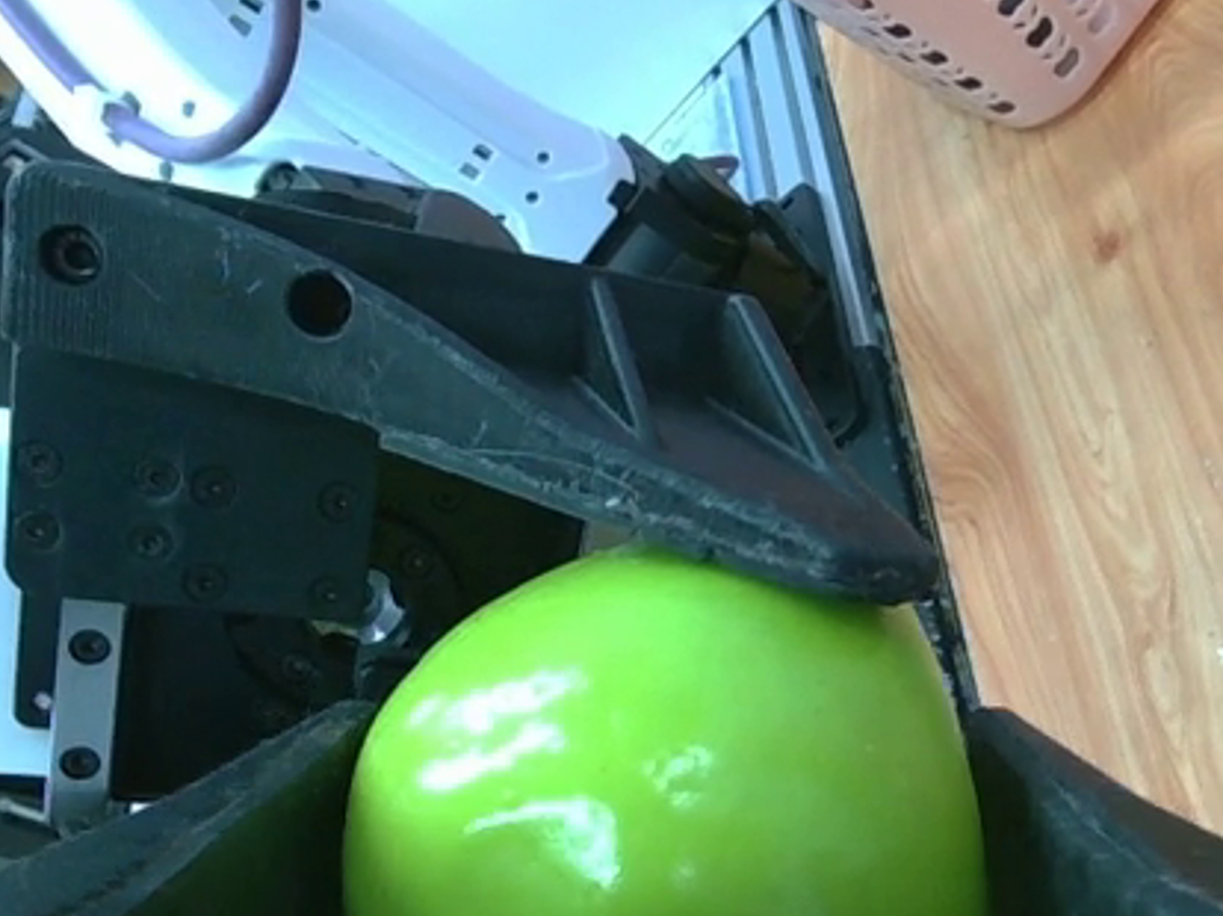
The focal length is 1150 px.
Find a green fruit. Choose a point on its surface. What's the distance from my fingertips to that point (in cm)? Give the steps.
Where the fingertips would meet: at (671, 737), depth ≈ 14.9 cm
Green fruit: at (666, 876), depth ≈ 10.3 cm
Ahead = object depth - fingertip depth = 10.3 - 14.9 = -4.6 cm
Right of the fingertips ≈ 0.2 cm
Down from the fingertips ≈ 0.6 cm
Distance = √(ahead² + right² + down²) = √((-4.6)² + 0.2² + 0.6²) = 4.6 cm
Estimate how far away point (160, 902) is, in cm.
8.6
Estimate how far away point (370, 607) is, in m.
0.191
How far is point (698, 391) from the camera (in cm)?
16.9
